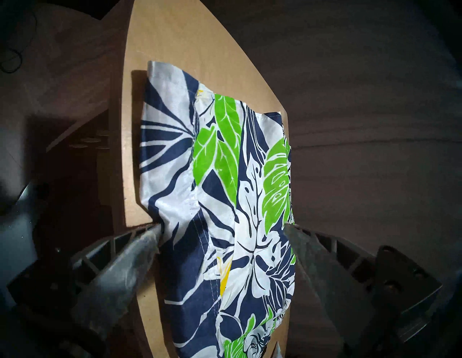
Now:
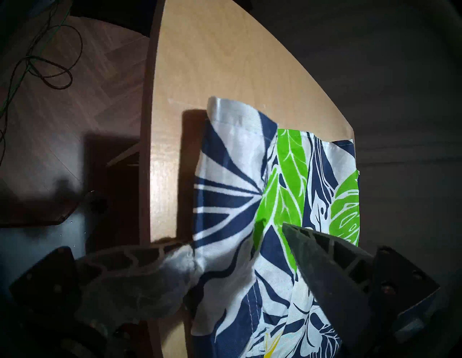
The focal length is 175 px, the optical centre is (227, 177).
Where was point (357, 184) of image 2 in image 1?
[285, 150]
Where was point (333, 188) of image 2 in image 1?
[265, 151]
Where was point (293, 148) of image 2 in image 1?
[228, 111]
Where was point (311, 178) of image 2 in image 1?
[246, 141]
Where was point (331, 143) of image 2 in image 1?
[263, 114]
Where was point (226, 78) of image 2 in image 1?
[178, 44]
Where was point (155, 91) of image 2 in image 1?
[127, 43]
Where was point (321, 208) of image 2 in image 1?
[256, 168]
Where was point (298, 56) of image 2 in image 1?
[243, 47]
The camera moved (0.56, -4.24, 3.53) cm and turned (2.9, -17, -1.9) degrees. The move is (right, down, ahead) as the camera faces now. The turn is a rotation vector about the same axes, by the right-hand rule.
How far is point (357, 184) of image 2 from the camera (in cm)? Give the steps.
Same point in image 1: (285, 150)
Lens distortion: too large to triangulate
Depth by eye ≈ 24.0 cm
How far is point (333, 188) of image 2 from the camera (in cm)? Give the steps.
Same point in image 1: (265, 151)
Lens distortion: too large to triangulate
Depth by eye ≈ 24.2 cm
